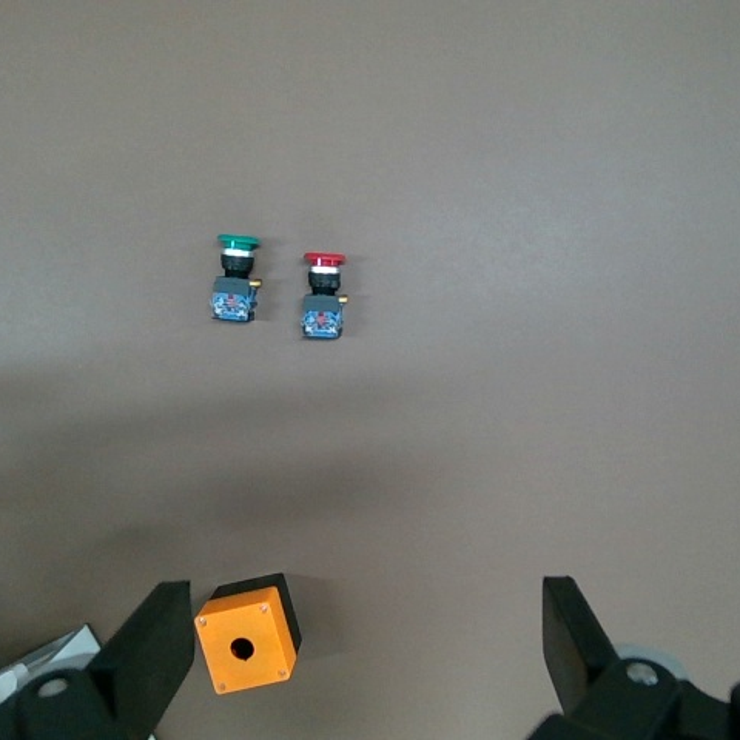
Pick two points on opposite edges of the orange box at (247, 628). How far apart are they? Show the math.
Actual size: about 9.7 cm
Endpoints: (235, 584), (262, 685)
Size in pixels = sqrt((262 - 235)^2 + (685 - 584)^2) = 105 px
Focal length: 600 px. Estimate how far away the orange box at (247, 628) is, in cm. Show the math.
Distance from the camera = focal length * actual size / size in pixels = 600 * 9.7 / 105 = 55.4 cm
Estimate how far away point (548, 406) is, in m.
0.581
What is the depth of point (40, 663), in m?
0.546
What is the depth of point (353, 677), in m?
0.617
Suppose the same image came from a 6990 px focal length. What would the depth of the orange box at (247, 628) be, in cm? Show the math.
Distance from the camera = focal length * actual size / size in pixels = 6990 * 9.7 / 105 = 645.7 cm
